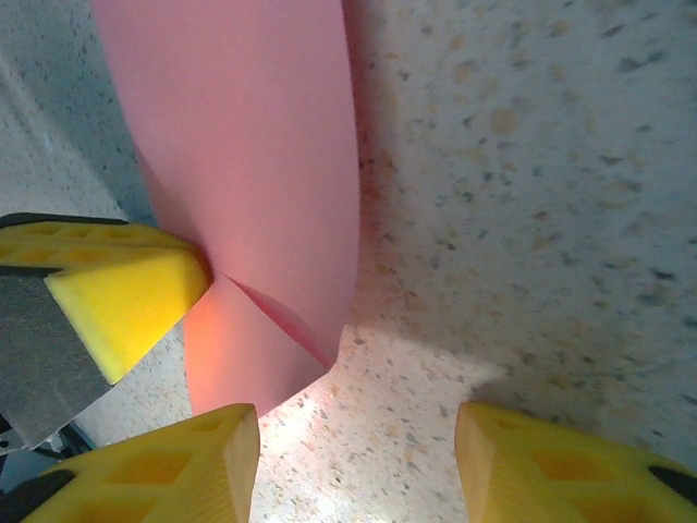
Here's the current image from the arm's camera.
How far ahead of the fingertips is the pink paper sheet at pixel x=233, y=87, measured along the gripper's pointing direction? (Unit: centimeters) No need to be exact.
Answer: 4 cm.
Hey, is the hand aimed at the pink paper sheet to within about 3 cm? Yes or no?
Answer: No.
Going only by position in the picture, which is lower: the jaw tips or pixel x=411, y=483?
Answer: Pixel x=411, y=483.
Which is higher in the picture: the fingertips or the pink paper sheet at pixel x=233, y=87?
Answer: The pink paper sheet at pixel x=233, y=87.
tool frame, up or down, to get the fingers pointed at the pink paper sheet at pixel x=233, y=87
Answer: Up.
